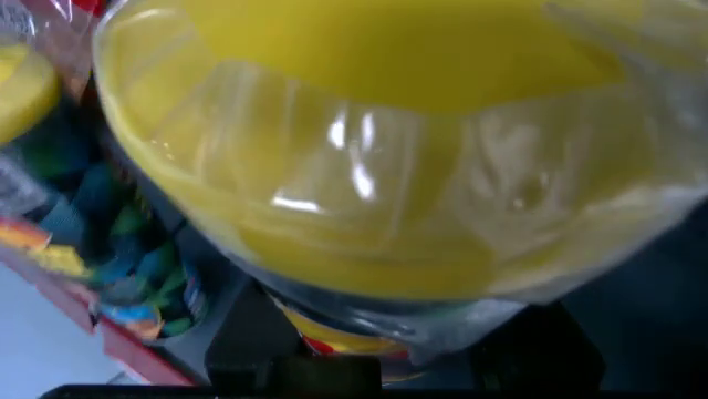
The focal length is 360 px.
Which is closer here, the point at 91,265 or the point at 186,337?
the point at 91,265

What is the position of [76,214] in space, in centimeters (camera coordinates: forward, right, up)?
(15.2, -11.5, -0.5)

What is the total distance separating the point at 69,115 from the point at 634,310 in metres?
0.390

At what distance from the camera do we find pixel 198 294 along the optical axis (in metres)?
0.267

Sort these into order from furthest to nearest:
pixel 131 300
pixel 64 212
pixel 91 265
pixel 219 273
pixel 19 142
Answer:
pixel 219 273 > pixel 131 300 > pixel 91 265 > pixel 64 212 > pixel 19 142

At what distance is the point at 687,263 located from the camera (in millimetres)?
319

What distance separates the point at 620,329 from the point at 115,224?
1.170 feet

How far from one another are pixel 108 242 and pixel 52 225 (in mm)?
27

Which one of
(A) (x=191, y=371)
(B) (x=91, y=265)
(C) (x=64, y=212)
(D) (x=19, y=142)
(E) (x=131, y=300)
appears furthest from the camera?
(A) (x=191, y=371)

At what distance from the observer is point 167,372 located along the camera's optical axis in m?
0.268

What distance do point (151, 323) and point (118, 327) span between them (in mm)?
71

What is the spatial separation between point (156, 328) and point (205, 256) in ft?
0.271

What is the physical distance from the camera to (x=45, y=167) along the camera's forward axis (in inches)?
5.10

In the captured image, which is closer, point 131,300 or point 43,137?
point 43,137

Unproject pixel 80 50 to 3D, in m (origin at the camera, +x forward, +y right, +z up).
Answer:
(0.358, -0.267, 0.149)

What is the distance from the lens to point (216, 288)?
305mm

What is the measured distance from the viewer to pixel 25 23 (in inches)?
13.76

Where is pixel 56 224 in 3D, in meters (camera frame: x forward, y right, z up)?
(0.151, -0.122, -0.009)

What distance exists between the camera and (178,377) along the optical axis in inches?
10.49

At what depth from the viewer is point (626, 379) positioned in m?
0.268

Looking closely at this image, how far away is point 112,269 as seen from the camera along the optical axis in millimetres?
187

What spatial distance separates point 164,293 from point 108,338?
4.10 inches

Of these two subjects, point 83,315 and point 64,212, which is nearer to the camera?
point 64,212
